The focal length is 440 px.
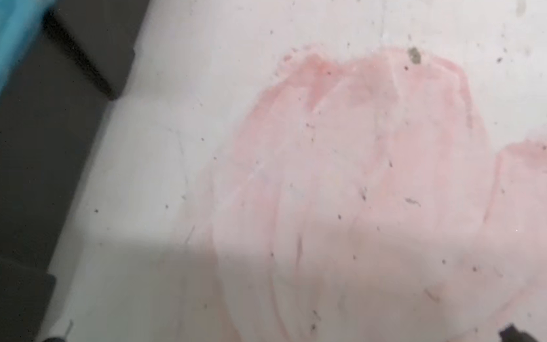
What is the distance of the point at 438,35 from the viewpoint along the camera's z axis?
14.6 cm

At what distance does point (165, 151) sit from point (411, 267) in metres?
0.081

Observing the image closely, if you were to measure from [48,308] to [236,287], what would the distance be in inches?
2.09

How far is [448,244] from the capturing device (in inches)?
4.86

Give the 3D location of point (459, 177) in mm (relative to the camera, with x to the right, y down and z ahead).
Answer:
(55, 1, 129)

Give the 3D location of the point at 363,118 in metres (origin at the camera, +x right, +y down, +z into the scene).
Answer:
(0.029, -0.016, 0.139)

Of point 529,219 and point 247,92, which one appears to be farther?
point 247,92

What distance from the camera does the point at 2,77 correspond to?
0.237 ft

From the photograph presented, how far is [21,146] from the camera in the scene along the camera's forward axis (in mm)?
105

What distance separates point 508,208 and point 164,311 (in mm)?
99

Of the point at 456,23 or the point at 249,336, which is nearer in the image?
the point at 249,336

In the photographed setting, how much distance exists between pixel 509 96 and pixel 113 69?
0.408ft

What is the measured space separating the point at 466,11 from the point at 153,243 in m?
0.126

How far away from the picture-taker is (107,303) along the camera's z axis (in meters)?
0.129

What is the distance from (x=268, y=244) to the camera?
13.0cm

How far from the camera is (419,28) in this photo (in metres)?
0.147

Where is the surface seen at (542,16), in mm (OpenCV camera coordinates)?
(92, -50, 143)

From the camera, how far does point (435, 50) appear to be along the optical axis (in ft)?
0.471

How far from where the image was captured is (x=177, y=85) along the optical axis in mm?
151

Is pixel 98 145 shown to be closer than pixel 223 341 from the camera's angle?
No

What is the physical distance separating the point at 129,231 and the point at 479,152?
4.20 inches
